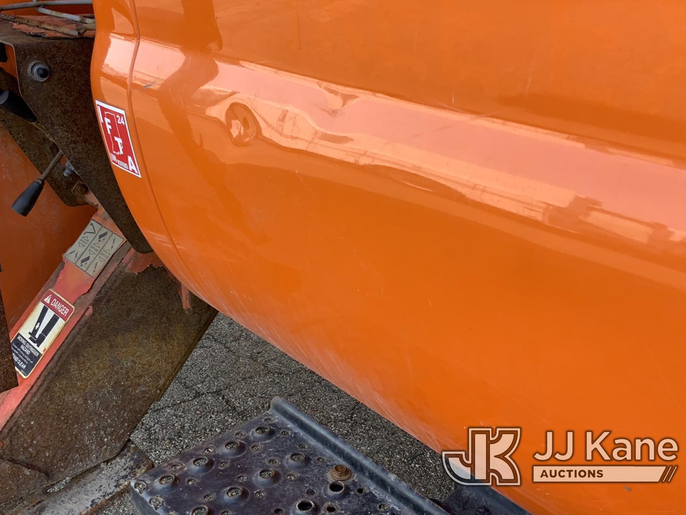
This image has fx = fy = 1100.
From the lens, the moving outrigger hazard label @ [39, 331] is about 221.1 cm away.
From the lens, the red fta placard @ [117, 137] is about 177.1 cm away.
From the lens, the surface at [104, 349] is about 221.5 cm away.
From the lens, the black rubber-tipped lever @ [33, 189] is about 211.2 cm away.
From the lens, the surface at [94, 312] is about 218.2 cm away.
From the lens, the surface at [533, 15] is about 123.2 cm away.
